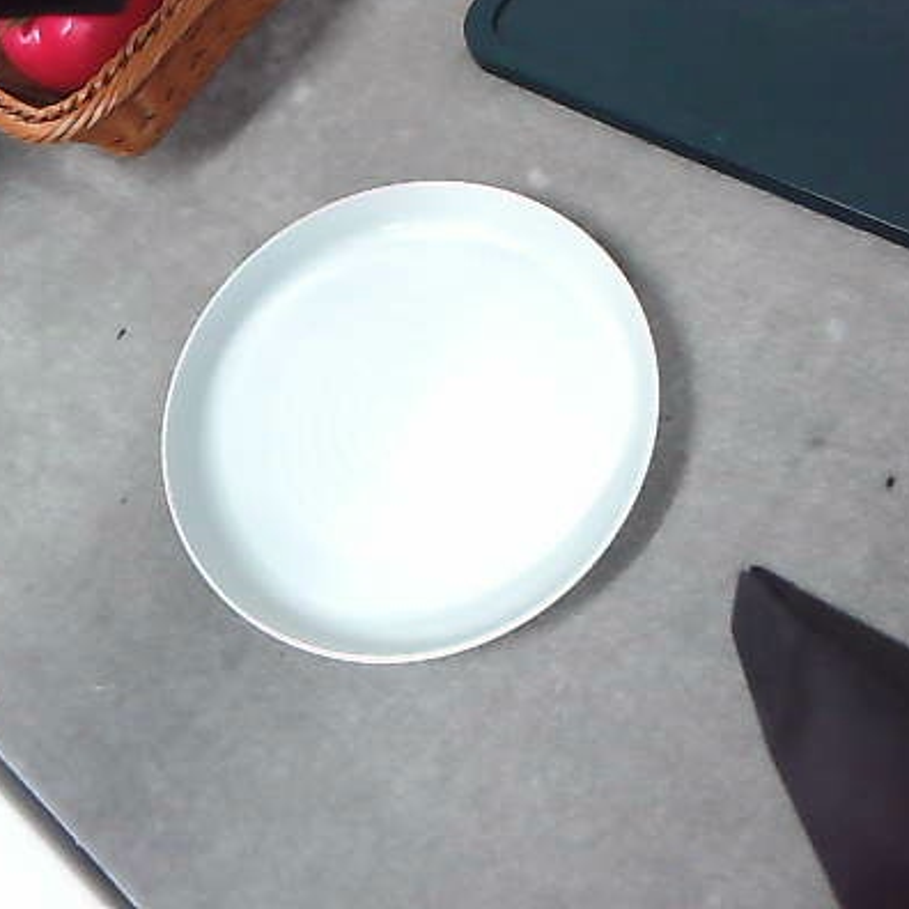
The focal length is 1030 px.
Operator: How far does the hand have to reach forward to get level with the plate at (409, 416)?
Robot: Roughly 24.5cm ahead of the tips.
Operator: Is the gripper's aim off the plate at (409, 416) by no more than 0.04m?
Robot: No.
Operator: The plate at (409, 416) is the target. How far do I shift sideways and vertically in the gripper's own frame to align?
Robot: It's 2.1cm right and 8.8cm down.
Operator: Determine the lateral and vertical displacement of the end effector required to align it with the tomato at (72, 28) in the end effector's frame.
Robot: The gripper should go 12.2cm left and 4.1cm up.
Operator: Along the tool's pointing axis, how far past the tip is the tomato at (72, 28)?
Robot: 36.9cm more.
